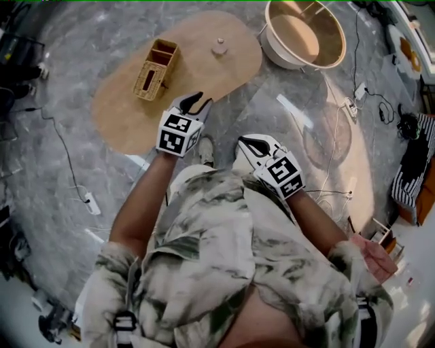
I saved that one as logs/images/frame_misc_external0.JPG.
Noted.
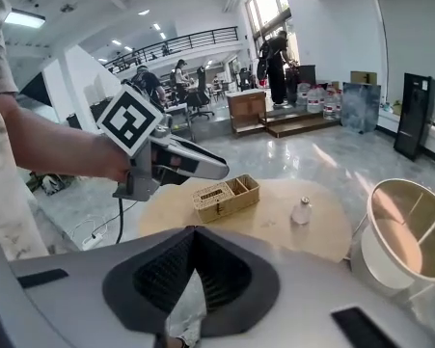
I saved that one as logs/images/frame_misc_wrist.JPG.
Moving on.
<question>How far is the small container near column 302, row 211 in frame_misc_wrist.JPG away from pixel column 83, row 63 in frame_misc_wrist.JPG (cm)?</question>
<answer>approx. 507 cm</answer>
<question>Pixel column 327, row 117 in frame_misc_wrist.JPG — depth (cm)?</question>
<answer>approx. 257 cm</answer>
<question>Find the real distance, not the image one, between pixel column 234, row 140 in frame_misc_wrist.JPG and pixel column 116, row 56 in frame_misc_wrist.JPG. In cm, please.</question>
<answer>approx. 862 cm</answer>
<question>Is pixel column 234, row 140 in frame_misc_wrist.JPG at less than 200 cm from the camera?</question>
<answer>no</answer>
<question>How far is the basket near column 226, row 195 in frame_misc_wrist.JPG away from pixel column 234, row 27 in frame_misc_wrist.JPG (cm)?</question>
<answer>approx. 945 cm</answer>
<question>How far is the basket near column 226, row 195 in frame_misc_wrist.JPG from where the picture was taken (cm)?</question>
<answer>approx. 69 cm</answer>
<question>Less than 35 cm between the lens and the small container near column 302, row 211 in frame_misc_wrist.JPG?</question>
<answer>no</answer>
